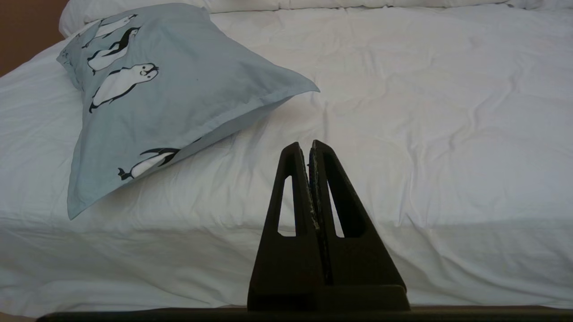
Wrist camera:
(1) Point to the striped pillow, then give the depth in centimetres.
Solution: I can't see the striped pillow here.
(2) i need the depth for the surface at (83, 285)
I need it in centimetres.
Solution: About 53.0 cm.
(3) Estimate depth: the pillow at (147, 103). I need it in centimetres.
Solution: 40.3 cm.
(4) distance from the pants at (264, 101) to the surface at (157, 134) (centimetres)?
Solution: I can't find the pants in this picture.
